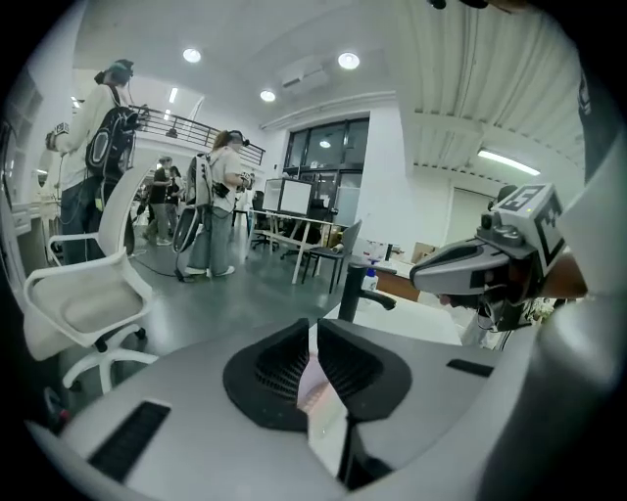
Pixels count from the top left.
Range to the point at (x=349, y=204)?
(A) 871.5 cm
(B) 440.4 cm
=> B
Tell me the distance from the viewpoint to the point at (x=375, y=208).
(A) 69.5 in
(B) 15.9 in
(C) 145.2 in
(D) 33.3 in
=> C
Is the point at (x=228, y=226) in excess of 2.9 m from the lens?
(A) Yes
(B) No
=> B
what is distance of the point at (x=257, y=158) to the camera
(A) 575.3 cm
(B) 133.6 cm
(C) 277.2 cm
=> A
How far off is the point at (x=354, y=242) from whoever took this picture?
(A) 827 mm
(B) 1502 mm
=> B
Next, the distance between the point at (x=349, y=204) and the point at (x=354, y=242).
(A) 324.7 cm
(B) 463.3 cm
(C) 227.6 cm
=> A
